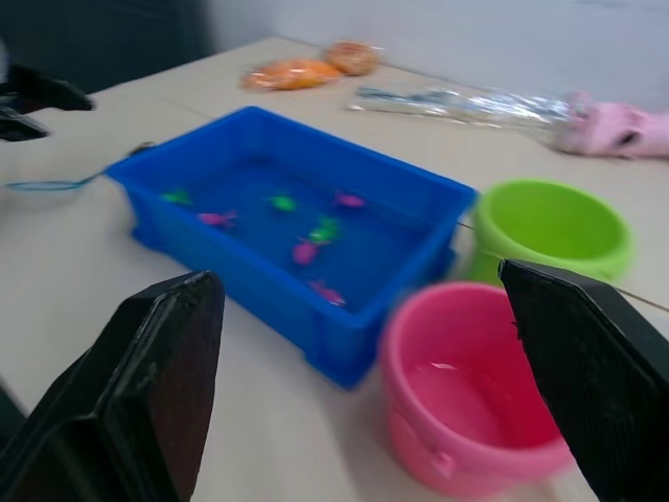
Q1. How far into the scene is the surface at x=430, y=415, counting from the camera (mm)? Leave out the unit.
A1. 187

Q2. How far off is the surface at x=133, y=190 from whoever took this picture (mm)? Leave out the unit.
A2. 348

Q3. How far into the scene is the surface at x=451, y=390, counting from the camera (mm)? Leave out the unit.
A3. 275

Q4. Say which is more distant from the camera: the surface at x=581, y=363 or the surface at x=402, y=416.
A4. surface at x=402, y=416

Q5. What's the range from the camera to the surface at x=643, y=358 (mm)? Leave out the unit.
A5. 58

